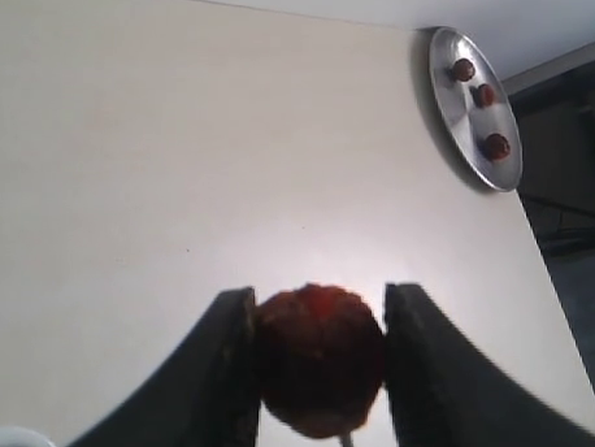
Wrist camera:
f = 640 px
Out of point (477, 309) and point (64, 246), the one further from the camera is point (477, 309).
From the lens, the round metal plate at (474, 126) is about 75.6 centimeters away.
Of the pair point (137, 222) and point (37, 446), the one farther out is point (137, 222).
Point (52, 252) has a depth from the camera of 31.4 centimeters.
